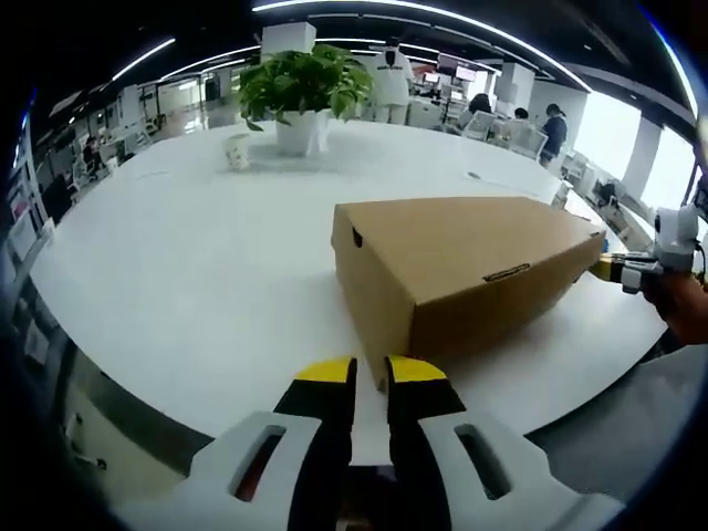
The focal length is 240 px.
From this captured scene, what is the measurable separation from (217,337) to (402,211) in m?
0.218

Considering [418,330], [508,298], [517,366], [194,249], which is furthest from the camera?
[194,249]

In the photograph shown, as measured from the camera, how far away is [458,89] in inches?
106.06

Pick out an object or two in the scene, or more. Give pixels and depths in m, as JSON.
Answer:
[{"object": "round white table", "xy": [199, 277], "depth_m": 0.248}, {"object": "paper cup", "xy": [237, 151], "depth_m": 0.457}, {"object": "potted plant", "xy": [301, 94], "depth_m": 0.426}, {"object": "shoe box", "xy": [465, 271], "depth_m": 0.122}]

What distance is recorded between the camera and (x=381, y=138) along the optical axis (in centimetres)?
75.6

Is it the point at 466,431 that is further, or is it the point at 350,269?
the point at 350,269

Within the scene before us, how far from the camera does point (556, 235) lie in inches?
6.93

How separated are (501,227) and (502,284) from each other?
0.257ft

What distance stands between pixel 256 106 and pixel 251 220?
13.44 inches

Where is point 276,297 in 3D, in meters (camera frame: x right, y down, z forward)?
(-0.097, 0.044, 0.243)

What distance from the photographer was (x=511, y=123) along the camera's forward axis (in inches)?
94.80

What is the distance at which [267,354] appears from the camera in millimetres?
193

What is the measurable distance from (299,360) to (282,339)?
28mm

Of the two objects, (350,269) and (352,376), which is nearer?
(352,376)

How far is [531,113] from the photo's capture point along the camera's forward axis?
13.560 feet

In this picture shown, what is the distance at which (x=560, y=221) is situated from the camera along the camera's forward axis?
0.212 meters

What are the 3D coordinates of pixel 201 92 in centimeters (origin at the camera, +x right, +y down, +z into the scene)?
(-387.5, -392.8, 352.4)

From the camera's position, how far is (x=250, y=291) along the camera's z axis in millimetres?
244
